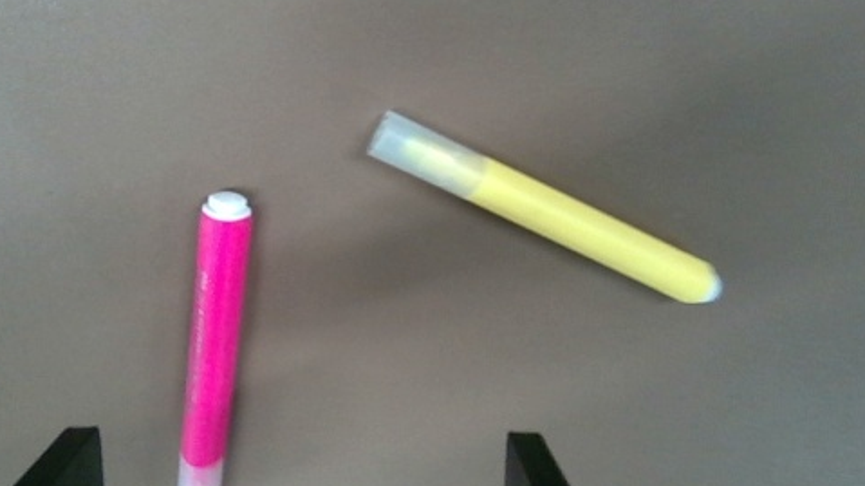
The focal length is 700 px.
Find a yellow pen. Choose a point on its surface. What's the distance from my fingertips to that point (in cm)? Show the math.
Where the fingertips would meet: at (310, 450), depth ≈ 16.4 cm
Yellow pen: at (407, 143), depth ≈ 22.4 cm
Forward = object depth - fingertip depth = 22.4 - 16.4 = 6.0 cm
Right of the fingertips ≈ 2.7 cm
Down from the fingertips ≈ -7.7 cm
Total distance = √(forward² + right² + down²) = √(6.0² + 2.7² + (-7.7)²) = 10.1 cm
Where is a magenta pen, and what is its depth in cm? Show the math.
Pixel: (226, 215)
Edges: (188, 369), (235, 373)
Apparent size = √((235 - 188)² + (373 - 369)²) = 47 px
Physical size ≈ 1.6 cm
Depth = focal length × physical size / apparent size = 700 × 1.6 / 47 = 23.8 cm
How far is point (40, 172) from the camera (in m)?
0.22
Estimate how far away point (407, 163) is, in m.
0.23
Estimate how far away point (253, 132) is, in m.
0.22
